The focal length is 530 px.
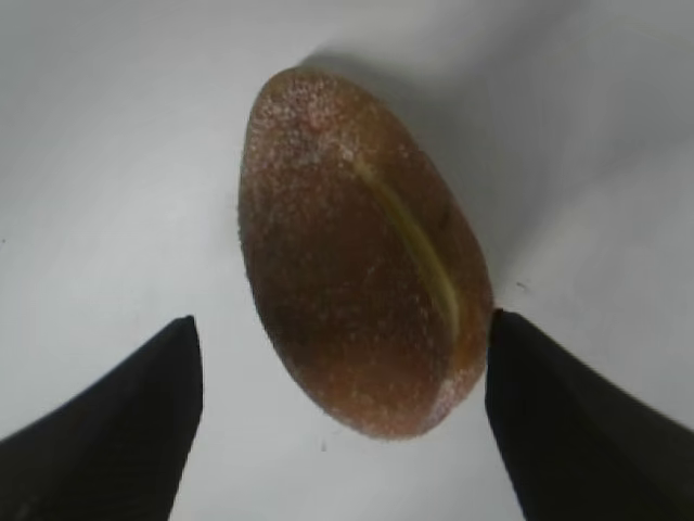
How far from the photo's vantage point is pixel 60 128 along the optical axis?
194 millimetres

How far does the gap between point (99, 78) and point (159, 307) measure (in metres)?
0.087

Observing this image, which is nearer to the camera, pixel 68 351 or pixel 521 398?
pixel 521 398

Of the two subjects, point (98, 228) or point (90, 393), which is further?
point (98, 228)

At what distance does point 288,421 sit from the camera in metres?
0.224

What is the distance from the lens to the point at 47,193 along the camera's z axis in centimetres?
19.9

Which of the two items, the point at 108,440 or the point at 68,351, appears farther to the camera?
the point at 68,351

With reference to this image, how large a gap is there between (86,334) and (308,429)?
3.83 inches

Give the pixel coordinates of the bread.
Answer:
[358, 250]

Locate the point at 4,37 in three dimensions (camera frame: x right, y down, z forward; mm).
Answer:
(-120, -71, 186)

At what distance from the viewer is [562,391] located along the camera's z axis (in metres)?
0.086

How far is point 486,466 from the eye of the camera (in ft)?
0.743

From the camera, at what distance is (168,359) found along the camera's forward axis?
0.099 metres

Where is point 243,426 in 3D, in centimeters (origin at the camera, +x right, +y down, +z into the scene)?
(-4.4, 7.7, 22.3)

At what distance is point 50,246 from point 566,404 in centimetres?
19.1

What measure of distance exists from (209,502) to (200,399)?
0.143 metres

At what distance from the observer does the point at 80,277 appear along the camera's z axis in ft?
0.677

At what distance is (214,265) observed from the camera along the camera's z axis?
0.678ft
